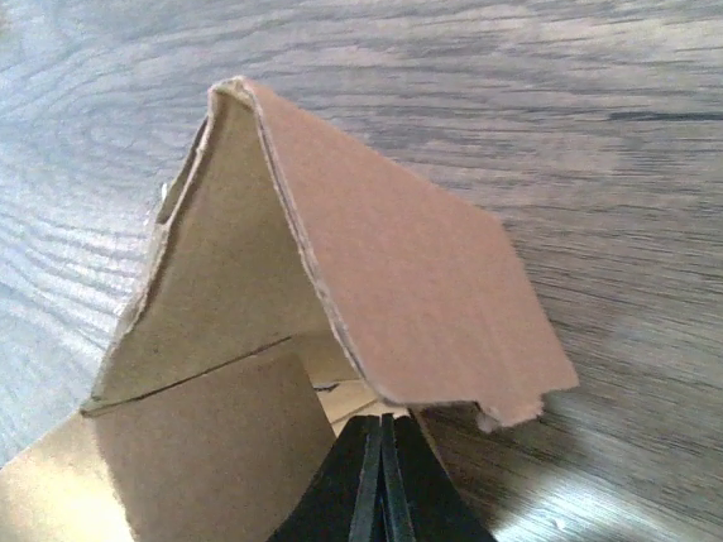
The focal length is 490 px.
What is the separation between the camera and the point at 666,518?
10.7 centimetres

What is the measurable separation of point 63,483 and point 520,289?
100mm

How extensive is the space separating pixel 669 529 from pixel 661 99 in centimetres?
9.8

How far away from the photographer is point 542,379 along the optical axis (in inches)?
3.97

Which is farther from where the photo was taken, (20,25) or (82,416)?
(20,25)

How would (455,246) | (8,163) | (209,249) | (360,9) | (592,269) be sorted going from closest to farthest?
1. (209,249)
2. (455,246)
3. (592,269)
4. (360,9)
5. (8,163)

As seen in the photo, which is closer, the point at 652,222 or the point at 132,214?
the point at 652,222

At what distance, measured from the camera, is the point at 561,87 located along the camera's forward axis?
127 mm

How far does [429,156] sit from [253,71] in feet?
0.309

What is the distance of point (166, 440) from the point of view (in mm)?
81

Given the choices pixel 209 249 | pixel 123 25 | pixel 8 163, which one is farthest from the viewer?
pixel 8 163

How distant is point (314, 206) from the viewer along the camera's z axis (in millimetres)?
65

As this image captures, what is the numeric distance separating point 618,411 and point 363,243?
0.083 meters

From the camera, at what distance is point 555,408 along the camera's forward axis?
12.3 cm

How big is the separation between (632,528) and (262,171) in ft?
0.370

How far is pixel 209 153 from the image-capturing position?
6.8cm

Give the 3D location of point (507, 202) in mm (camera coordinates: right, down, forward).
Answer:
(40, -19, 134)

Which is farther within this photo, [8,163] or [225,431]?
[8,163]

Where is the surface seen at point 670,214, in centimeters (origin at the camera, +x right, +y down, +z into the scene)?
(7.1, -1.3, 11.1)

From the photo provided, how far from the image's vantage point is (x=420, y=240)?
86 mm

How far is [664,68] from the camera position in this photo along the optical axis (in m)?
0.114

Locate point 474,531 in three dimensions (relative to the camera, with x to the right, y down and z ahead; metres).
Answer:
(0.013, 0.029, 0.054)

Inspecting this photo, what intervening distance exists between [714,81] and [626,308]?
2.16 inches
